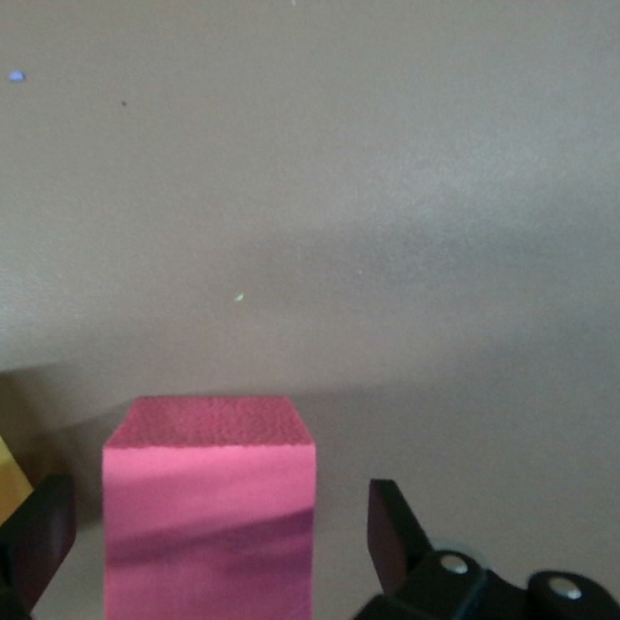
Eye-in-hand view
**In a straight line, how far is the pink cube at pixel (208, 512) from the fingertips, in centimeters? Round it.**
3 centimeters.

